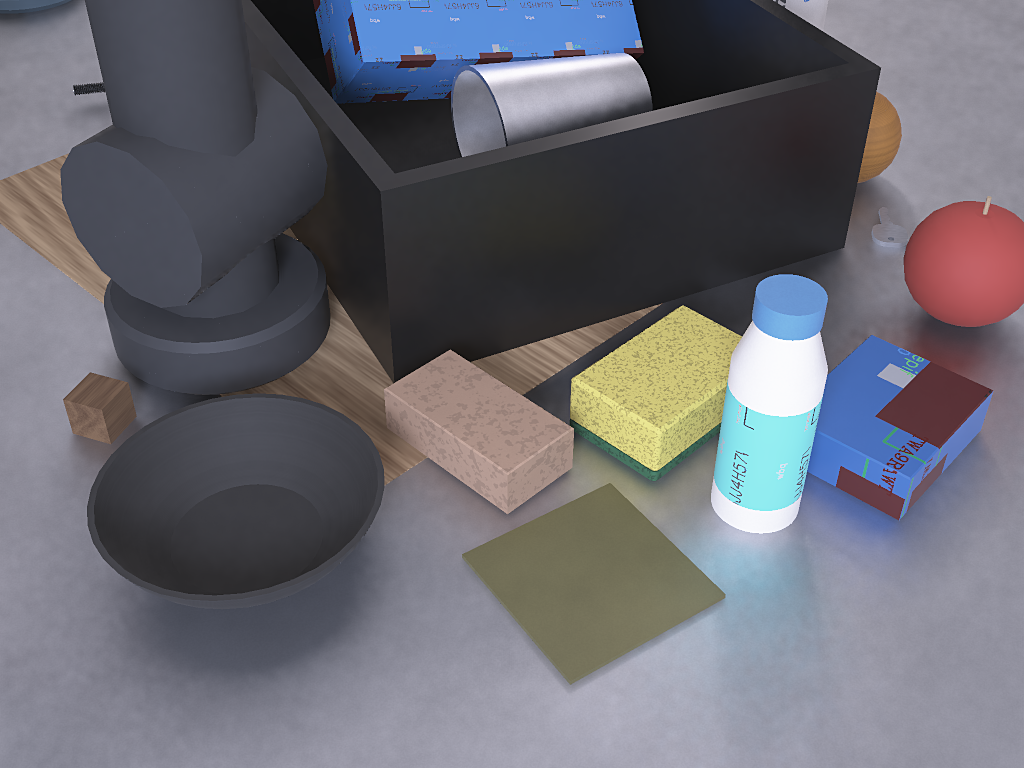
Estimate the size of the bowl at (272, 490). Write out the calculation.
Actual span ≈ 12.9 cm
Endpoints: (93, 542), (380, 460)
Span in the image = √((380 - 93)² + (542 - 460)²) = 298 px
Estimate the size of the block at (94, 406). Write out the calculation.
Actual span ≈ 3.7 cm
Endpoints: (64, 398), (135, 417)
Span in the image = √((135 - 64)² + (417 - 398)²) = 73 px
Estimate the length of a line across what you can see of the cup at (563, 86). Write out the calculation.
Actual span ≈ 12.6 cm
Endpoints: (451, 114), (640, 68)
Span in the image = √((640 - 451)² + (114 - 68)²) = 195 px
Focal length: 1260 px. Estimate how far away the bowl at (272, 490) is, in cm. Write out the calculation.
Distance = focal length · actual span / span in the image = 1260 · 12.9 / 298 = 54.5 cm
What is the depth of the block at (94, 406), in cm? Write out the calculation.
Distance = focal length · actual span / span in the image = 1260 · 3.7 / 73 = 63.9 cm
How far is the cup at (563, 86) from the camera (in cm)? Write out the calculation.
Distance = focal length · actual span / span in the image = 1260 · 12.6 / 195 = 81.4 cm
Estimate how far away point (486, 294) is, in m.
0.669
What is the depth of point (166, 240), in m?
0.610
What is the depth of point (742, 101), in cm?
67.2
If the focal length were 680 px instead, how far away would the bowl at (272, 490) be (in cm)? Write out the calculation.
Distance = focal length · actual span / span in the image = 680 · 12.9 / 298 = 29.4 cm
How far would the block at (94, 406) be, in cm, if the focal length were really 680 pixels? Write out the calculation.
Distance = focal length · actual span / span in the image = 680 · 3.7 / 73 = 34.5 cm
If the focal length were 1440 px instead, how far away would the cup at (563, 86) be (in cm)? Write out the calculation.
Distance = focal length · actual span / span in the image = 1440 · 12.6 / 195 = 93.0 cm
